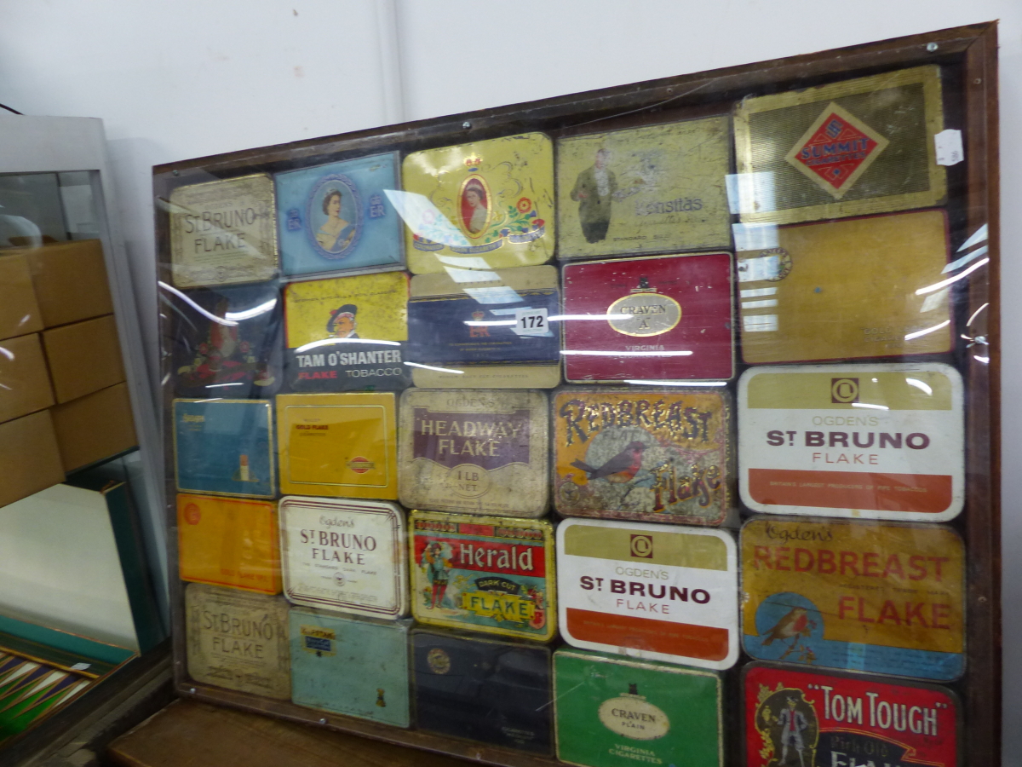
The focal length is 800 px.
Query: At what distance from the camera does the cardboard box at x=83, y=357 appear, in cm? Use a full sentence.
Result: The z-distance from the camera to the cardboard box at x=83, y=357 is 94.0 cm.
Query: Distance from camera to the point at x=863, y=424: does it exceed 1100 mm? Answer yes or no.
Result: no
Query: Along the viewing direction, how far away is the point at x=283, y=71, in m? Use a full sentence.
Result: The point at x=283, y=71 sits 0.950 m from the camera.
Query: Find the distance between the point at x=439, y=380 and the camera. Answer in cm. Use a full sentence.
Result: Seen from the camera, the point at x=439, y=380 lies at a depth of 80.6 cm.
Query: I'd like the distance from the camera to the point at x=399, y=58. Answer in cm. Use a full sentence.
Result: The point at x=399, y=58 lies at roughly 90.1 cm from the camera.
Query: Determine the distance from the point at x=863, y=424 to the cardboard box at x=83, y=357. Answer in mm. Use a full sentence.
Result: As the crow flies, the point at x=863, y=424 to the cardboard box at x=83, y=357 is 841 mm.
